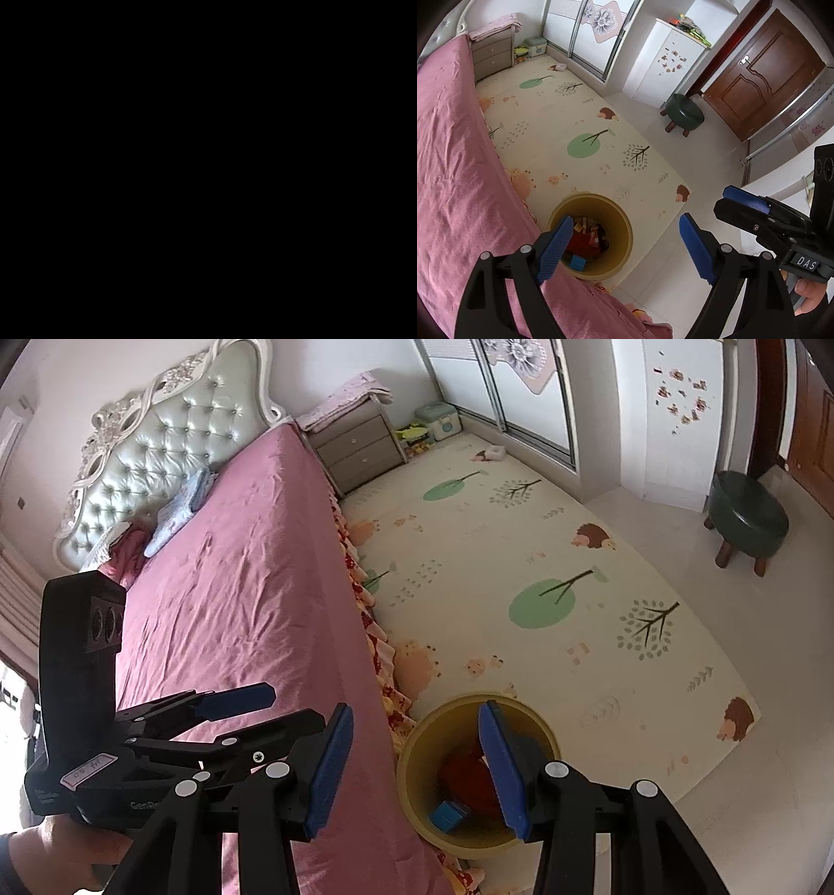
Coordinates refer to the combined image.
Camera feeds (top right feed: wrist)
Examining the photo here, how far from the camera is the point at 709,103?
193.3cm

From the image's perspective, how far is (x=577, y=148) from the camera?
0.88m

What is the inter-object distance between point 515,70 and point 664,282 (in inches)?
78.25

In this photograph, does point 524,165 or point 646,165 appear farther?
point 646,165

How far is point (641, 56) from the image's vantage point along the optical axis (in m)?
0.96

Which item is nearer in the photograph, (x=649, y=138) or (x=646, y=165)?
(x=646, y=165)

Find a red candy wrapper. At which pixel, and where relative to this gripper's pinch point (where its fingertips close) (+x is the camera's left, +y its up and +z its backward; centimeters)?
(584, 240), offset (18.1, -25.2, -50.0)

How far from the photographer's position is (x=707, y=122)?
5.467ft

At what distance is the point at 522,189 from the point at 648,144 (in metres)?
0.83

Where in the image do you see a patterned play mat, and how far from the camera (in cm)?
(573, 125), 93.4 cm

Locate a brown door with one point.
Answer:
[763,78]

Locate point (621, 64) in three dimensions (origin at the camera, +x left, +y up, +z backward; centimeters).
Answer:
(3.0, 79.0, -95.3)

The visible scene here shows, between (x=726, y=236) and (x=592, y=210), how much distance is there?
42.29 inches

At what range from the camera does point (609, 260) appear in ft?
1.79

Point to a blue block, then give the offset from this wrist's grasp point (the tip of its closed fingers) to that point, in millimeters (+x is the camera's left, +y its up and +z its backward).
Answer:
[577,261], offset (161, -254, -327)

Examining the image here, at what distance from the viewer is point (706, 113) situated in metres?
1.77

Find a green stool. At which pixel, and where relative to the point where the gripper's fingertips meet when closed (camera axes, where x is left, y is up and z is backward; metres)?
(684,112), offset (-0.426, 0.494, -0.942)

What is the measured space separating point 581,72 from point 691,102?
37.74 inches

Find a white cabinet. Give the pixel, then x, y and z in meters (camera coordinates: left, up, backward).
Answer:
(667, 63), at (-0.297, 0.805, -0.926)

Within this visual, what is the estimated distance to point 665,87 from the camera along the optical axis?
1.14m

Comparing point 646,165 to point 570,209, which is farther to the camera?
point 646,165

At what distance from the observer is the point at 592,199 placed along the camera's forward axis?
1.779ft

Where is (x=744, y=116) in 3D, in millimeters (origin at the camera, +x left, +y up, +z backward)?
(-1646, 814, -1691)
